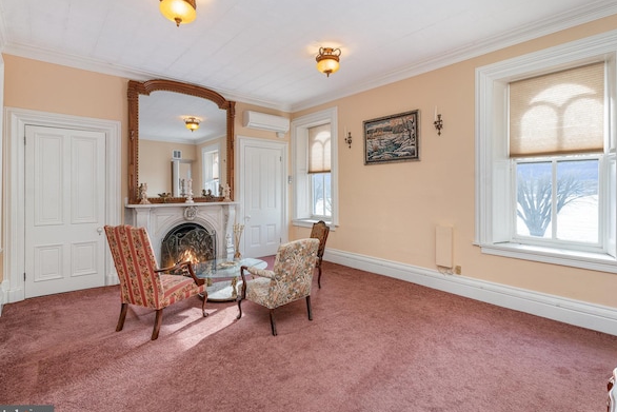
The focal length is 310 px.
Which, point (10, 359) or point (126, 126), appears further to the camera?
point (126, 126)

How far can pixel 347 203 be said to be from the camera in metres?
5.24

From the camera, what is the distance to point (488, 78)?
3488mm

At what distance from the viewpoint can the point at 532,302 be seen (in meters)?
3.17

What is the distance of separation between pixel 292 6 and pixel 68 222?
3.74 meters

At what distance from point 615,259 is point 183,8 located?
4.30 metres

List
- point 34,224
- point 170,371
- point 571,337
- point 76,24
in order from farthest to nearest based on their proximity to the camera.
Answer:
point 34,224
point 76,24
point 571,337
point 170,371

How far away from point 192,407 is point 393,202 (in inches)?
138

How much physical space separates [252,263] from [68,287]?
7.92 feet

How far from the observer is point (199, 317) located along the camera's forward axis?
3189 millimetres

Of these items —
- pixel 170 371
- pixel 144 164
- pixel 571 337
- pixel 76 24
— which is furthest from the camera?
pixel 144 164

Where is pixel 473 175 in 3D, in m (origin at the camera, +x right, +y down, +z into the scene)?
(1.96, -0.36, 3.64)

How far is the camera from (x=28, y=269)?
3832 mm

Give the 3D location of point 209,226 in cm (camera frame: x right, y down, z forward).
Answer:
(-163, 33, 519)

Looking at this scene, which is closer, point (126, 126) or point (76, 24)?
point (76, 24)

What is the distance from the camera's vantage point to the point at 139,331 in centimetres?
289

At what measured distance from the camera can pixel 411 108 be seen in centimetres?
423

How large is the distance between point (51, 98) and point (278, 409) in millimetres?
4396

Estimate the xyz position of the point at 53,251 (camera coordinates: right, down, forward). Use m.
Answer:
(-3.17, 0.56, 3.98)

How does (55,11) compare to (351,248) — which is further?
(351,248)

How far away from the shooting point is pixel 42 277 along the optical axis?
391cm

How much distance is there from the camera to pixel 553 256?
3046mm

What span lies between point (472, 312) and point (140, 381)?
121 inches
